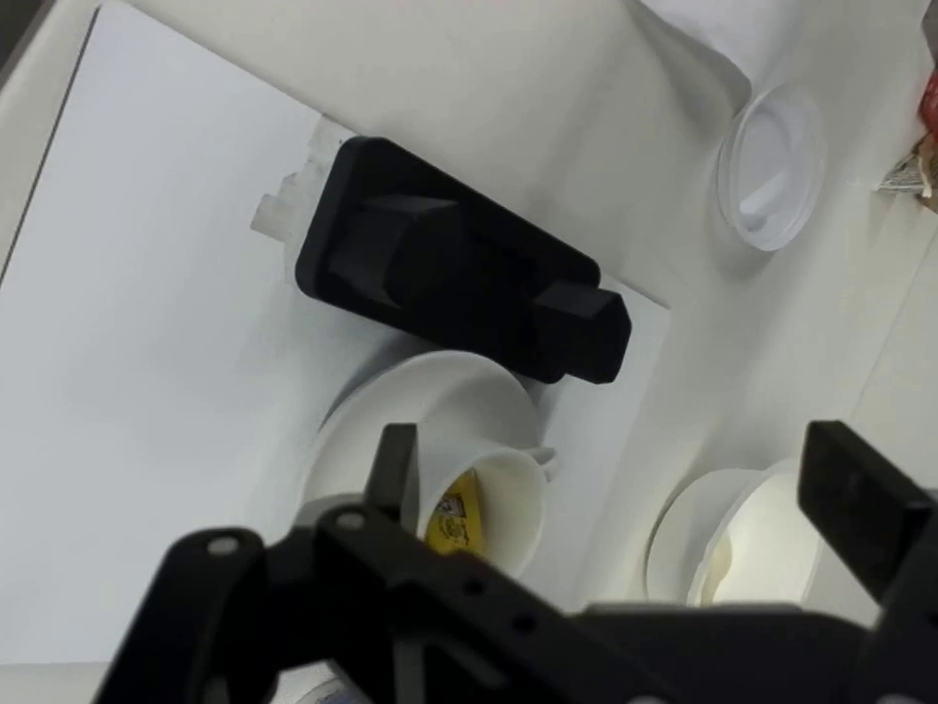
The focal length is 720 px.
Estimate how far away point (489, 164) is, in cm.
30.0
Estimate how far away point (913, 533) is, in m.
0.120
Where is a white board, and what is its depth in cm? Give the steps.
Pixel: (123, 373)
Endpoints: (69, 661), (270, 87)
Size in the image = √((270 - 69)² + (661 - 87)²) = 608 px
True size ≈ 20.0 cm
Distance from the camera = focal length × true size / size in the image = 720 × 20.0 / 608 = 23.7 cm
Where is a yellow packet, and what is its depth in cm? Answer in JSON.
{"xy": [455, 513], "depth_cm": 27.9}
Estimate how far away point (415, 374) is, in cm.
28.0
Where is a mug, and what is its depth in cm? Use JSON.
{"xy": [517, 507], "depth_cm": 28.3}
